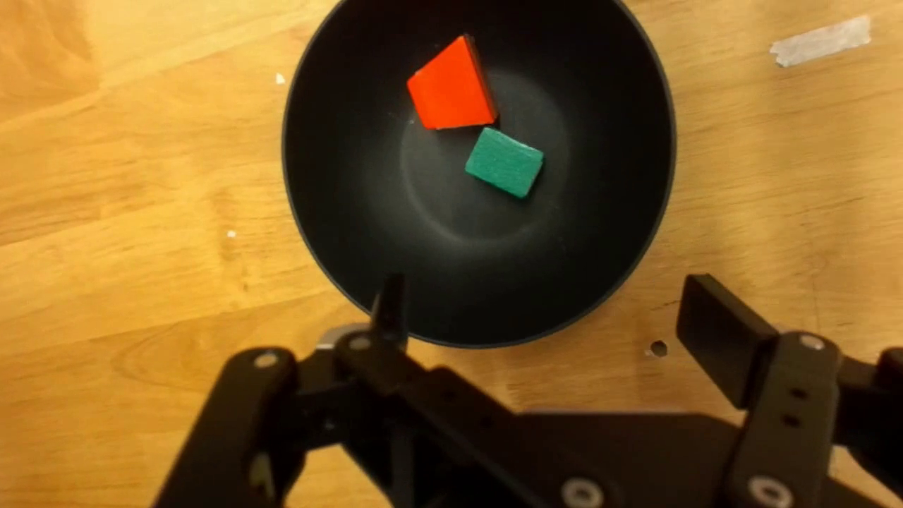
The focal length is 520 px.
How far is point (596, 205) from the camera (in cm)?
25.9
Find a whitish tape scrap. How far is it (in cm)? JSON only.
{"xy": [822, 41], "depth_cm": 24.4}
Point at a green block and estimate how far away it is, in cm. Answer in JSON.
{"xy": [504, 162], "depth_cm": 24.5}
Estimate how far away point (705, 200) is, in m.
0.268
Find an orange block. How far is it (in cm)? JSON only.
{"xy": [452, 89], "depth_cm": 23.7}
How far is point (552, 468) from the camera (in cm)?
7.1
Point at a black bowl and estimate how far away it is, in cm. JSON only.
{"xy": [352, 204], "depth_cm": 26.8}
